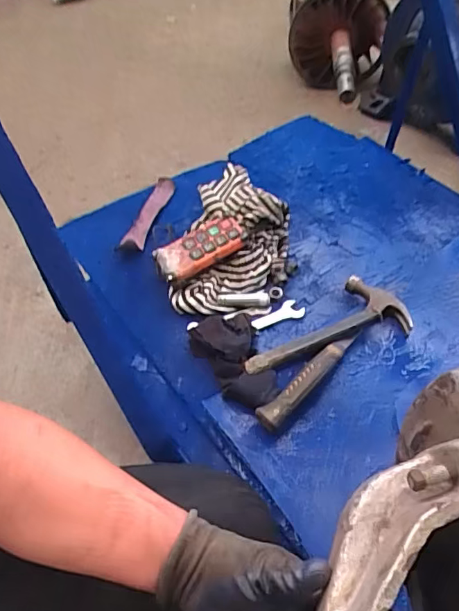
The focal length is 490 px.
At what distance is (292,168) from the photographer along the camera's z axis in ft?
3.422

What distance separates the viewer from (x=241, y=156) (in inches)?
43.49

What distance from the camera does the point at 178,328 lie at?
0.808 meters

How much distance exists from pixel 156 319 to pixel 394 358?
1.283 feet

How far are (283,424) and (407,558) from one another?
1.157 ft

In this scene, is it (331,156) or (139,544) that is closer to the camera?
(139,544)

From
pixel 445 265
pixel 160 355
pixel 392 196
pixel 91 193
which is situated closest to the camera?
pixel 160 355

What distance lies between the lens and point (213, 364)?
74.4cm

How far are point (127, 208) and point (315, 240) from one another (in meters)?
0.392

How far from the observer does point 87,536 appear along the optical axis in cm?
40.8

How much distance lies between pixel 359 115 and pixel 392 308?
107.8cm

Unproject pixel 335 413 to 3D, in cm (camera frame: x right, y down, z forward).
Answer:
(15.2, 15.5, 70.6)

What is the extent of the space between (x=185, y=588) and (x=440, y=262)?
0.710m

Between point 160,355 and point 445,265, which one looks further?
point 445,265

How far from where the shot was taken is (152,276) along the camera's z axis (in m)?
0.859

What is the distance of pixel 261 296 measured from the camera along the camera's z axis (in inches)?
32.46

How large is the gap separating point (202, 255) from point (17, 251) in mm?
614

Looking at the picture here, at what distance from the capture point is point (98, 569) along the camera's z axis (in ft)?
1.360

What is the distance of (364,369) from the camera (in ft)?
2.439

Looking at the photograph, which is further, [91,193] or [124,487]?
[91,193]

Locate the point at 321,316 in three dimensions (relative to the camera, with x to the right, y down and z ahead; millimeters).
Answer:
(154, 19, 822)

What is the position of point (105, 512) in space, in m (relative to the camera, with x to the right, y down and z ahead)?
(-0.105, 0.176, 0.416)

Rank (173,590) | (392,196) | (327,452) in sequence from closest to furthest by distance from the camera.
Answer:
(173,590), (327,452), (392,196)
